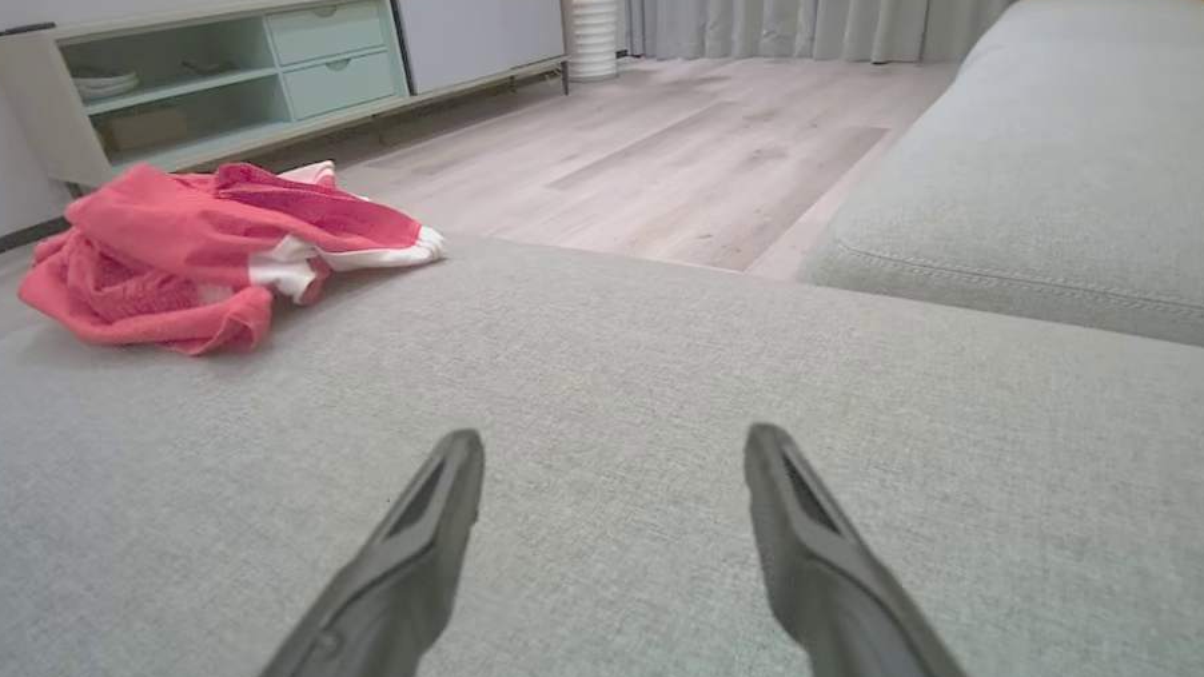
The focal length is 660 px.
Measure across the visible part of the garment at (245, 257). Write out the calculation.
Physical size: about 24.0 cm
Edges: (32, 261), (440, 255)
Size in pixels = sqrt((440 - 32)^2 + (261 - 255)^2) = 408 px
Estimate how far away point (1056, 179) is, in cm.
52.3
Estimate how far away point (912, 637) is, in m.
0.07
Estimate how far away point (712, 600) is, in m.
0.18
